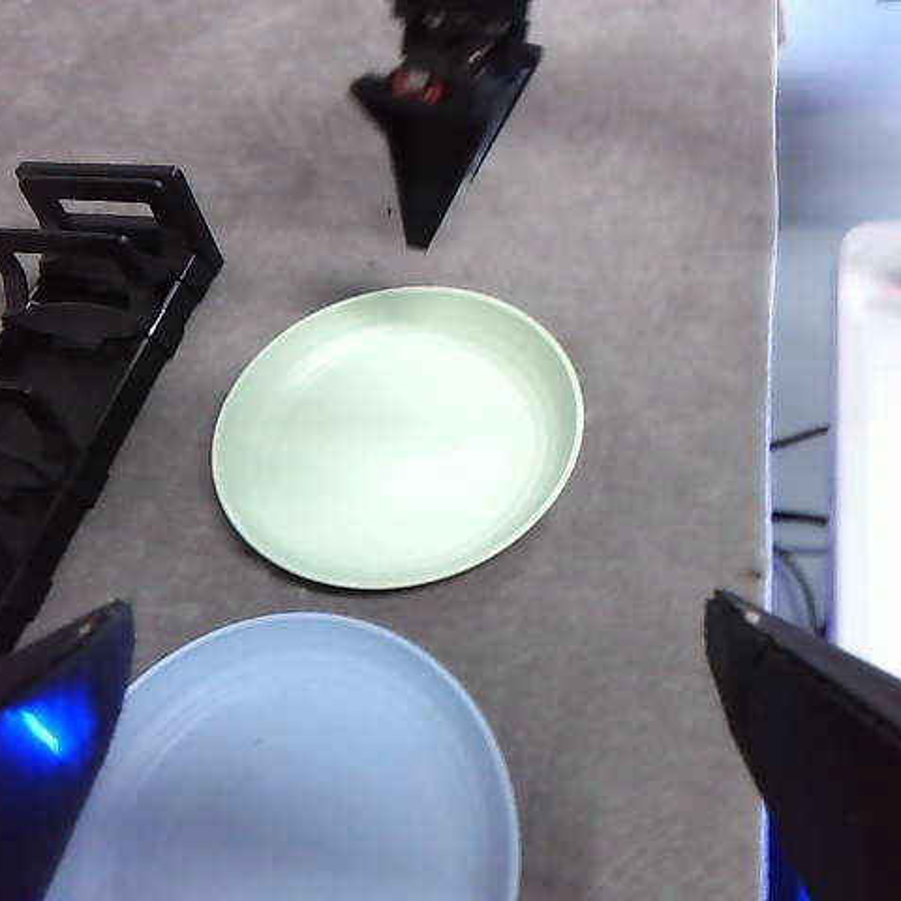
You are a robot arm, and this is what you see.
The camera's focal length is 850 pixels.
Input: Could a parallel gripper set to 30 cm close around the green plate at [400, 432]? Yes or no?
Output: Yes.
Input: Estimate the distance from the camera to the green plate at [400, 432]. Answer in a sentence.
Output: Relative to the camera, the green plate at [400, 432] sits at a depth of 47.7 cm.
